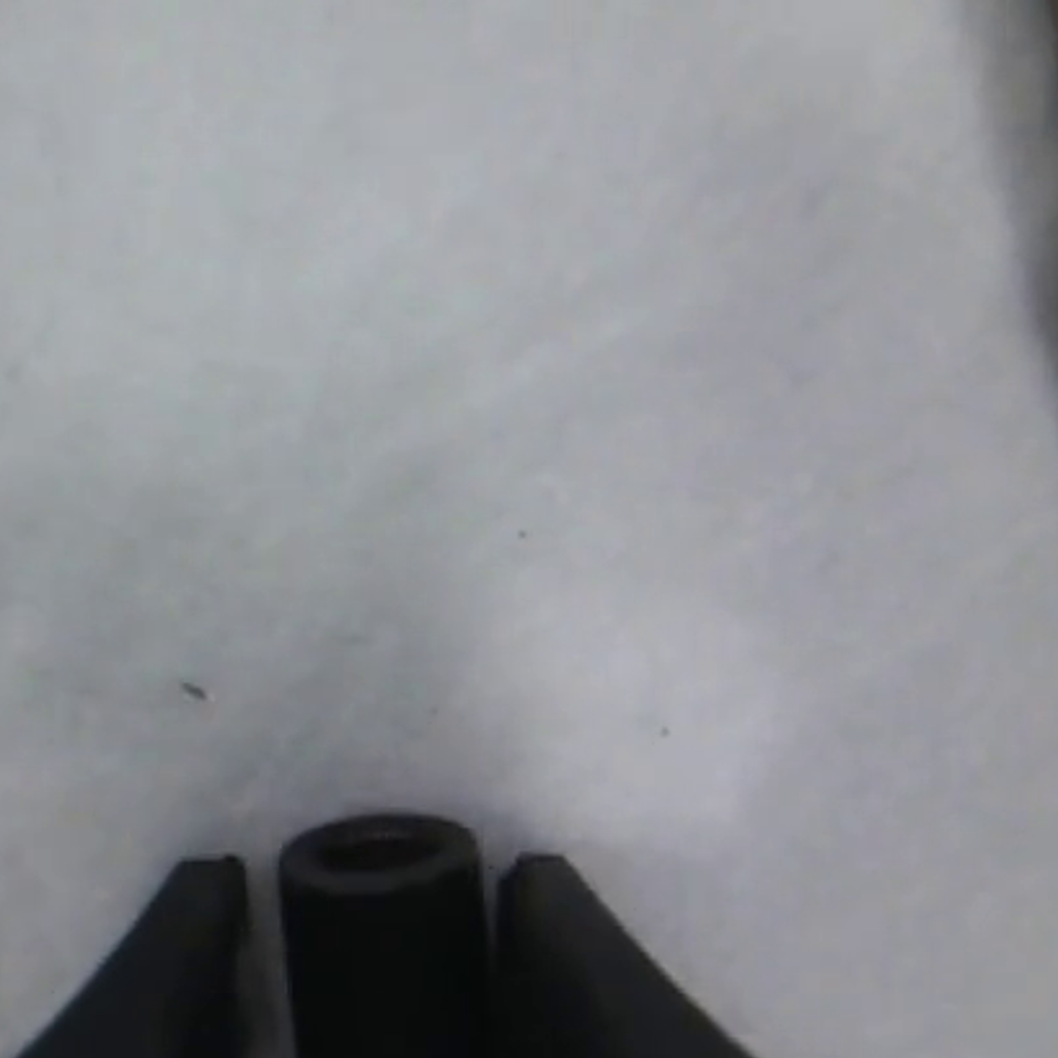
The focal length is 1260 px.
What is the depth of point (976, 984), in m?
0.125
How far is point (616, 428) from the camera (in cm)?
11.4
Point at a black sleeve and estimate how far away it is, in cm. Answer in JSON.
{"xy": [389, 1033], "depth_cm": 10.6}
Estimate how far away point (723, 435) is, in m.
0.114
